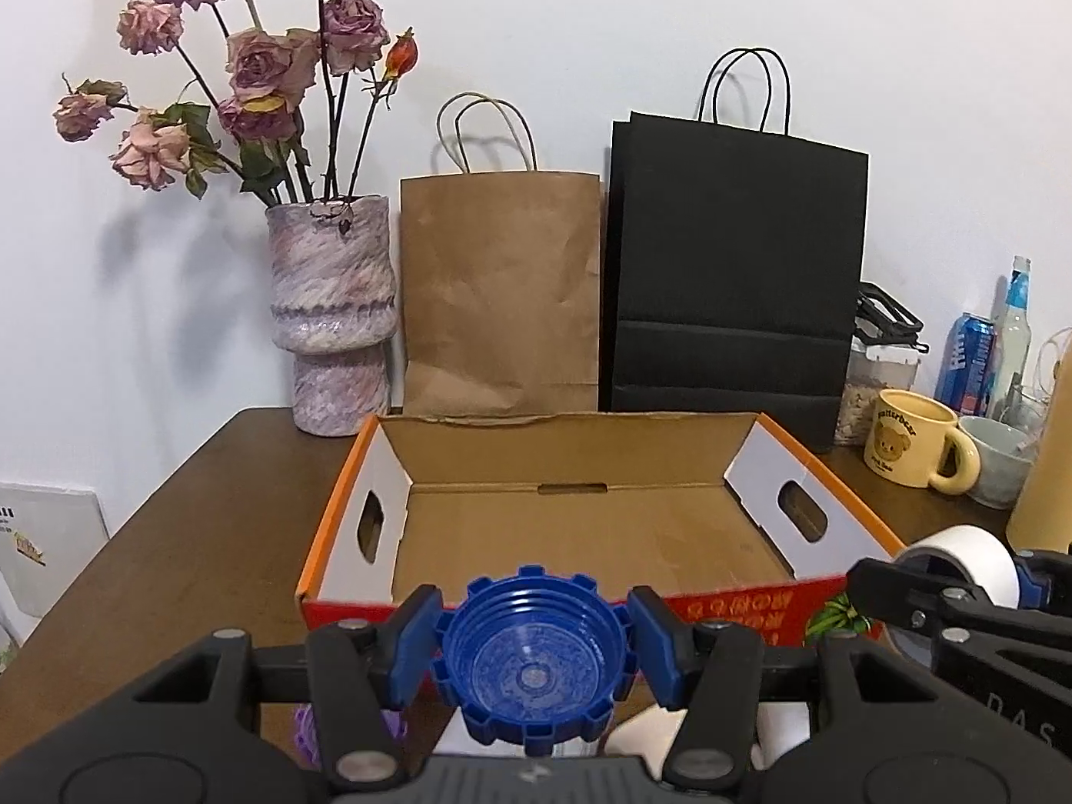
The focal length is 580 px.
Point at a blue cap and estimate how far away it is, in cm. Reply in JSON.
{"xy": [534, 657], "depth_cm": 13.6}
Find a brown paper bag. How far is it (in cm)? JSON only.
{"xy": [500, 254], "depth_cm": 55.1}
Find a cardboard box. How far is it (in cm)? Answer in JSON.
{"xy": [687, 504], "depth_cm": 47.3}
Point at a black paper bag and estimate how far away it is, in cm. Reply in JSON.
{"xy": [734, 233], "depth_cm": 49.6}
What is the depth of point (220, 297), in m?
0.619
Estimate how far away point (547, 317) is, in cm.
56.8
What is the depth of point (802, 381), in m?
0.551
